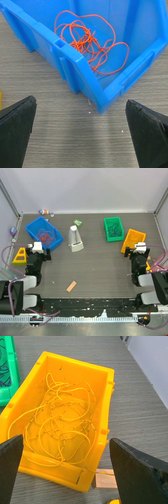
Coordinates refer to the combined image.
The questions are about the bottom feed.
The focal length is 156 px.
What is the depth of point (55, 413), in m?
0.28
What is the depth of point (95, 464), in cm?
17.3
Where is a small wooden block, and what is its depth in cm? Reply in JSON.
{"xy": [105, 478], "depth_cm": 21.3}
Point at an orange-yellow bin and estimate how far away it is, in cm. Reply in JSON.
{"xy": [8, 422], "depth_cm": 17.8}
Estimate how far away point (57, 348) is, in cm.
40.3
